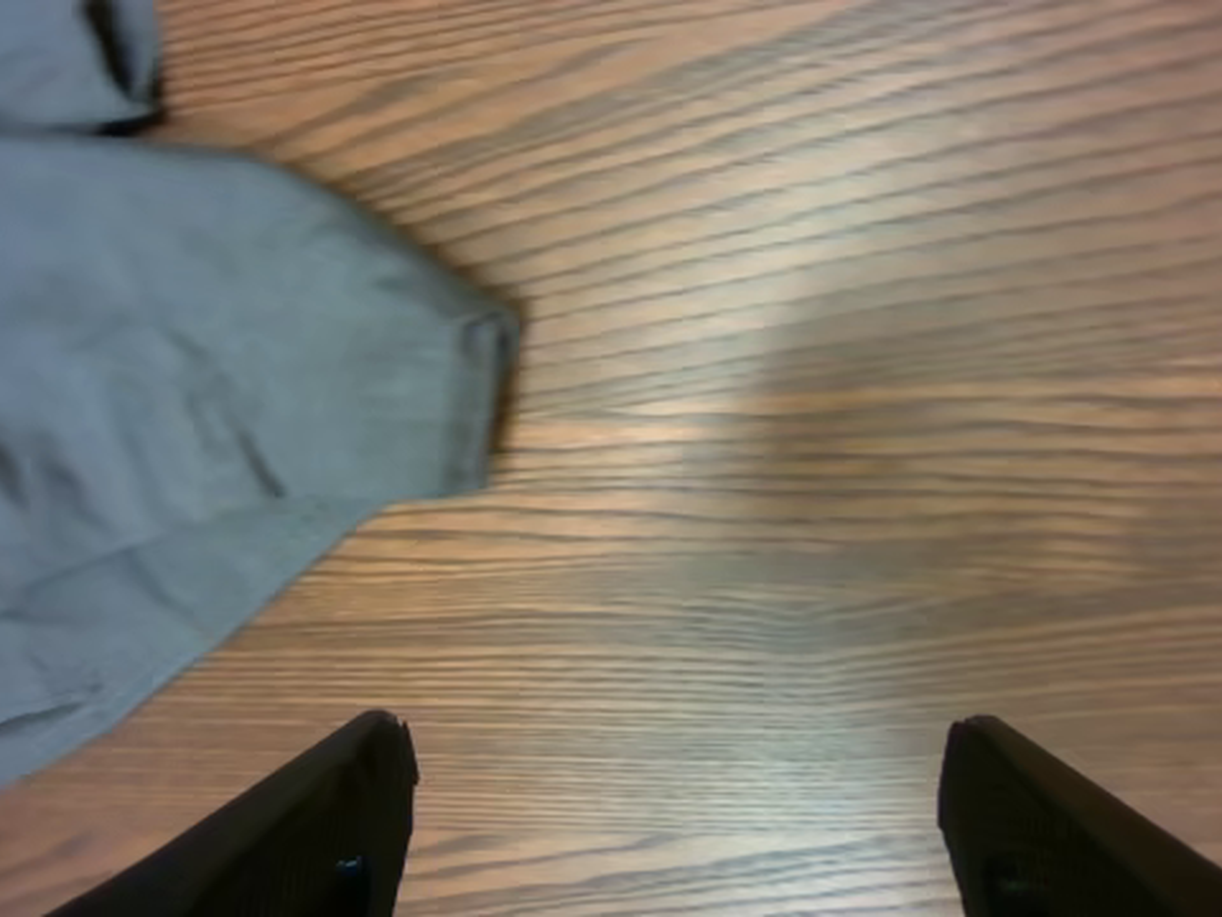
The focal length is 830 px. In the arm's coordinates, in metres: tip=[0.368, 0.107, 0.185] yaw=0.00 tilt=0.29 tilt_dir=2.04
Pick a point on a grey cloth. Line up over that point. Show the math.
Grey cloth: pixel (182, 368)
Spot straight below the gripper: (753, 460)
Gap right in the picture: about -0.218 m
Gap up in the picture: about 0.029 m
Picture right, in the arm's axes = (cos(yaw), sin(yaw)) = (cos(0.00), sin(0.00)) = (1.000, 0.000)
Picture up, in the arm's axes = (-sin(yaw), cos(yaw)) = (0.000, 1.000)
Move = gap right * picture right + gap up * picture up = -0.218 * (1.000, 0.000) + 0.029 * (0.000, 1.000) = (-0.218, 0.029) m
Goal = tip + move = (0.368, 0.107) + (-0.218, 0.029) = (0.150, 0.136) m
Length of the move = sqrt((-0.218)^2 + 0.029^2) = 0.220 m
Already lined up (within 0.02 m)? 0.220 >= 0.02, so no
